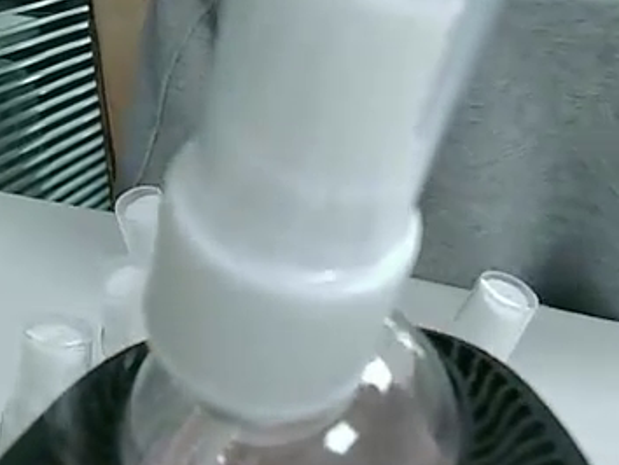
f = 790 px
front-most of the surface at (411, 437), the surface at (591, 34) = the surface at (411, 437)
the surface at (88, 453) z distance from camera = 9.7 cm
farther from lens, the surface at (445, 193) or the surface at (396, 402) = the surface at (445, 193)
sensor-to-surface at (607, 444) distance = 39.6 cm
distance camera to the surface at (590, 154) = 41.8 cm
